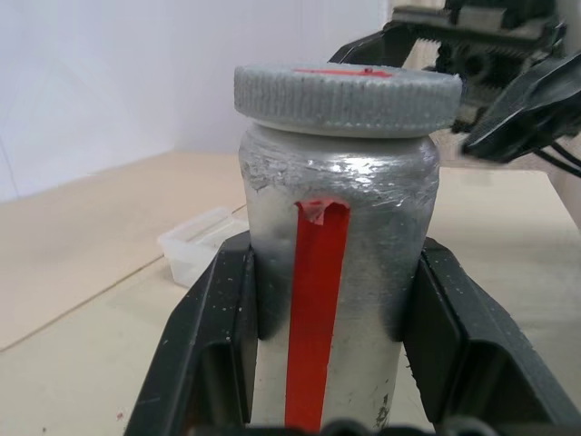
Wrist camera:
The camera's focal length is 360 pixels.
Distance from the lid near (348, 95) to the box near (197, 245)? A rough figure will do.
24 cm
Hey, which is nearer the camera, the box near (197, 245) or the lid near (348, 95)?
the lid
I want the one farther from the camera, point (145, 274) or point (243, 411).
point (145, 274)
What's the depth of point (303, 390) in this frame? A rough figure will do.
8 cm
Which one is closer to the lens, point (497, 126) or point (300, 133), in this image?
point (300, 133)
